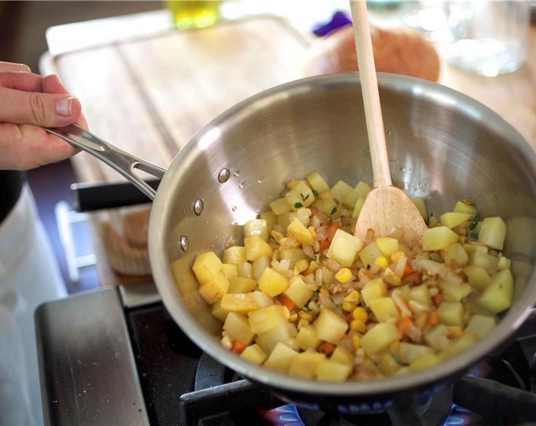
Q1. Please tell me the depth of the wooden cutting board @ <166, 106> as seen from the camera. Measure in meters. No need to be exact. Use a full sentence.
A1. The distance between the lens and the wooden cutting board @ <166, 106> is 0.99 meters.

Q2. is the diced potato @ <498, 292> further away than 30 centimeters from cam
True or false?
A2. True.

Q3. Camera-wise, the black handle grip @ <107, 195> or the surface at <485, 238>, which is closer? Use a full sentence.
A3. Comparing the black handle grip @ <107, 195> with the surface at <485, 238>, the nearer to the camera is the surface at <485, 238>.

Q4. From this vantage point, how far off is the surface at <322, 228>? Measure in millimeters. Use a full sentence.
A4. Measured from the camera, the surface at <322, 228> is 703 millimeters away.

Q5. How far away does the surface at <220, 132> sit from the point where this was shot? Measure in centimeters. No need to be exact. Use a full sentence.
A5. The distance from the camera to the surface at <220, 132> is 68 centimeters.

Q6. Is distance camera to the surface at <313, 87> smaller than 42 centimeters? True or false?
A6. False.

